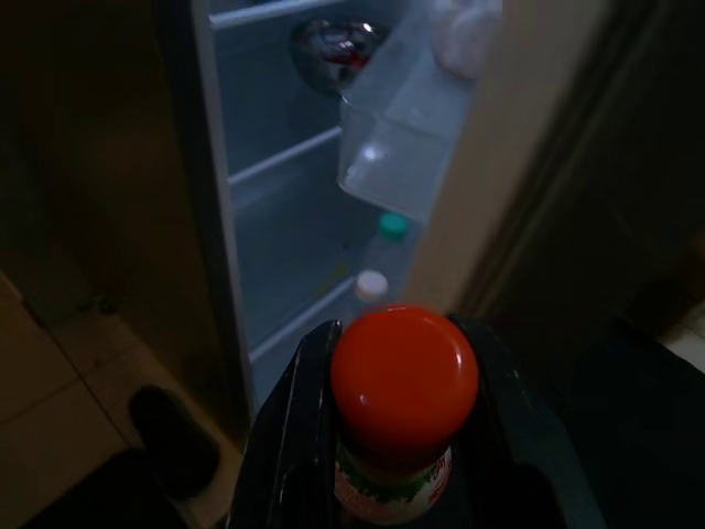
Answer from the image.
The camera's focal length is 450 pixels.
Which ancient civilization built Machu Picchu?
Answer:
The Inca
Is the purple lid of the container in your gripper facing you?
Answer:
The lid is red, not purple.
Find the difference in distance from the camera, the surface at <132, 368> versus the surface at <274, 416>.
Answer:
83.6 cm
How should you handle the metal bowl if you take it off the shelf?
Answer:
Grip it firmly by the rim and keep it level so nothing inside spills.
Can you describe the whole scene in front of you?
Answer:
I'm looking down at an open refrigerator in a dimly lit room, holding a red-topped container in my dark gripper. Inside the fridge are a shiny metal bowl, a clear bin and a couple of bottles. The floor on the left is tiled, with a dark shoe or slipper on it.
